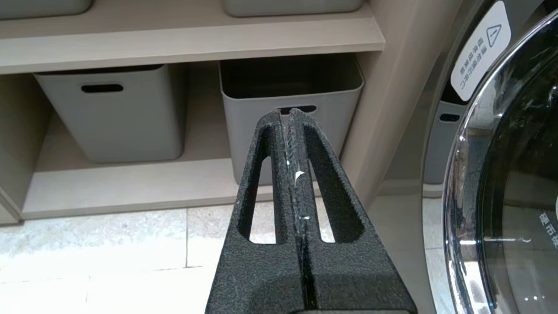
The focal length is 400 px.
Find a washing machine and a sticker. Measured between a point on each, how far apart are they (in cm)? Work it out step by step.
Washing machine: at (527, 144), depth ~ 36.6 cm
Sticker: at (486, 45), depth ~ 34.3 cm
Difference in the image plane ~ 10.2 cm
Depth difference = 36.6 - 34.3 = 2.3 cm
Distance = sqrt(difference in the image plane**2 + depth difference**2) = sqrt(10.2**2 + 2.3**2) = 10.5 cm
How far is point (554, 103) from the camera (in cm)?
32.8
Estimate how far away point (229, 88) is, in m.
0.905
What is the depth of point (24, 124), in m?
0.880
